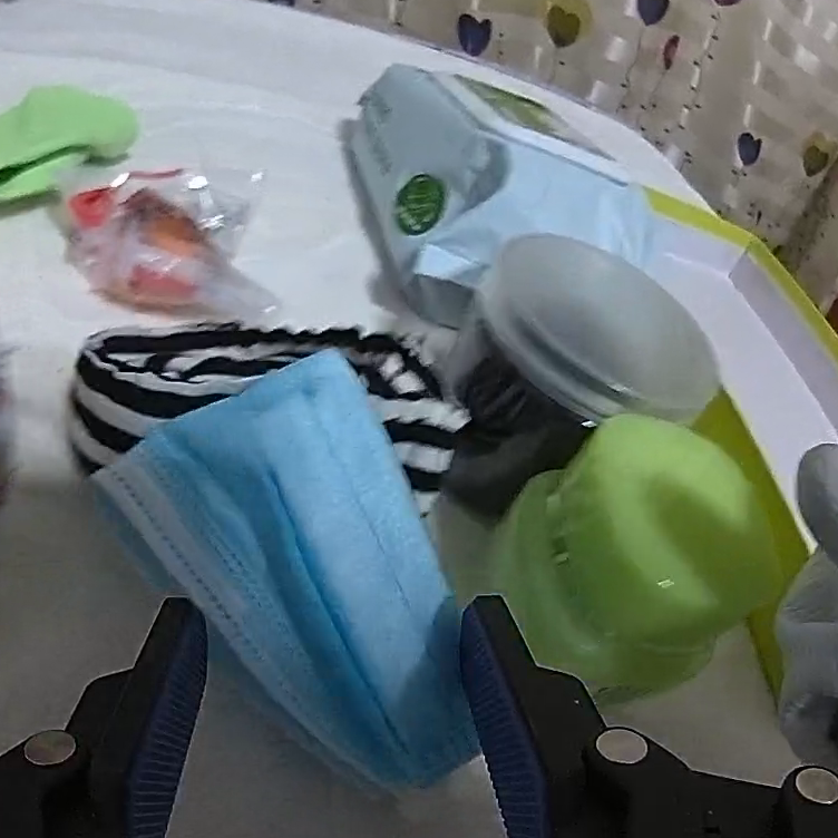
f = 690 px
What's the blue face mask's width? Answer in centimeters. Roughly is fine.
4 cm
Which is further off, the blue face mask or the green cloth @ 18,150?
the green cloth
